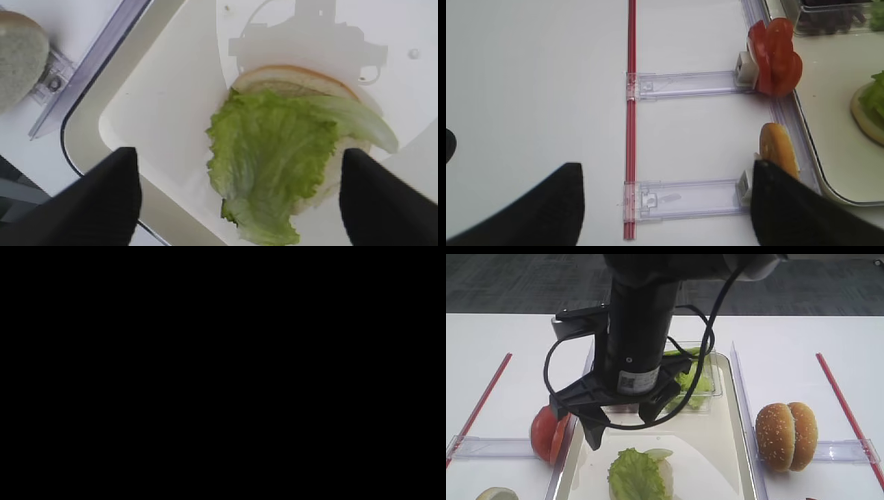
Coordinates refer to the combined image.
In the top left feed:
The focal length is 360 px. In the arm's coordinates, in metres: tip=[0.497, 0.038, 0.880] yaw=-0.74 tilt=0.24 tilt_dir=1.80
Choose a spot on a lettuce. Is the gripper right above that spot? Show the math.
Lettuce: at (272, 157)
Where the gripper would land: (264, 112)
Gap right in the picture ≈ 0.005 m
Gap up in the picture ≈ -0.023 m
Picture right, in the arm's axes = (cos(yaw), sin(yaw)) = (cos(-0.74), sin(-0.74)) = (0.738, -0.674)
Picture up, in the arm's axes = (-sin(yaw), cos(yaw)) = (0.674, 0.738)
Move = gap right × picture right + gap up × picture up = 0.005 × (0.738, -0.674) + (-0.023) × (0.674, 0.738) = (-0.012, -0.020) m
Goal = tip + move = (0.497, 0.038) + (-0.012, -0.020) = (0.485, 0.018) m
Length of the move = √((-0.012)² + (-0.020)²) = 0.023 m
Lined up (within 0.02 m)? 0.023 ≥ 0.02, so no
